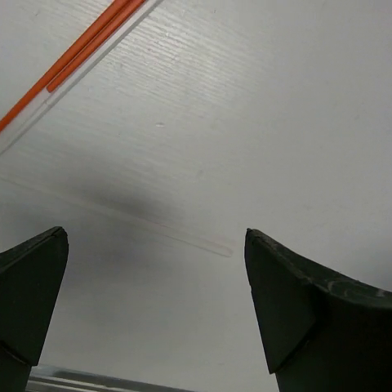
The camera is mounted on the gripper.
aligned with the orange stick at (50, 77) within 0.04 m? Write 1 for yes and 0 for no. 0
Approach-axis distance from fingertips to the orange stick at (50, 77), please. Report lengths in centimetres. 11.4 cm.
